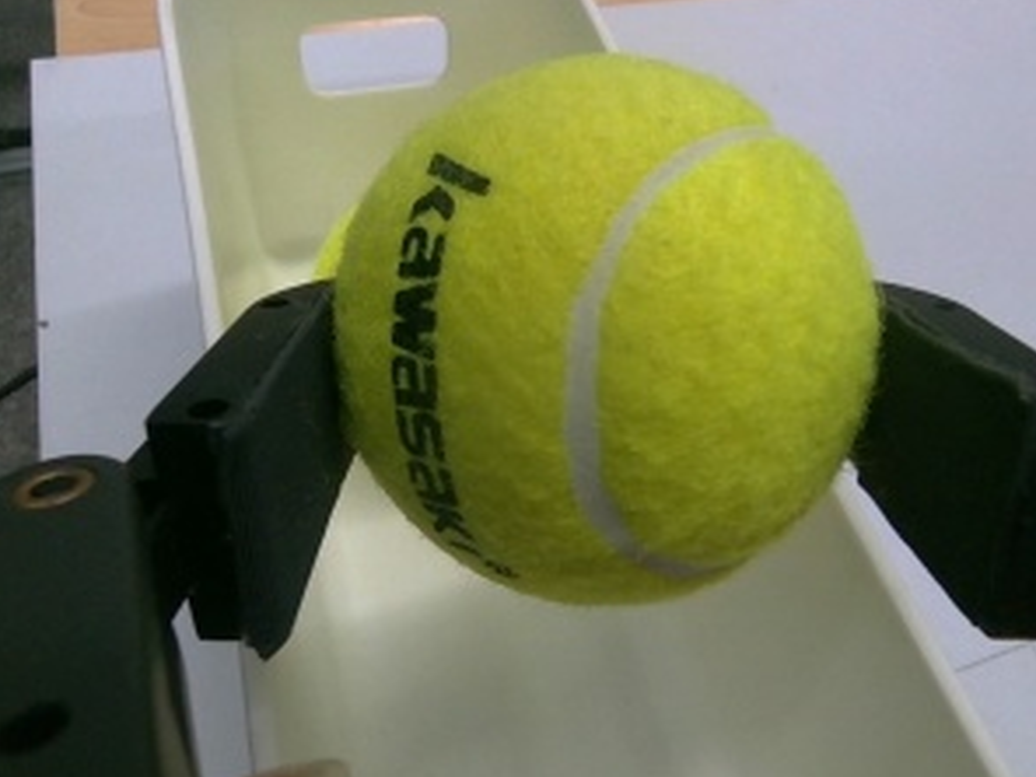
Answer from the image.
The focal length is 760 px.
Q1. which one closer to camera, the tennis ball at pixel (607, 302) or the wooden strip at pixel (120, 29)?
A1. Pretty sure it's the tennis ball.

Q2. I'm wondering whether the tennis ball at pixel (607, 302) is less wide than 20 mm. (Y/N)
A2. N

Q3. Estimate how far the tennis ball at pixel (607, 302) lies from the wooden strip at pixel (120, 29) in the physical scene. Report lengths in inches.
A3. approx 14.6 in

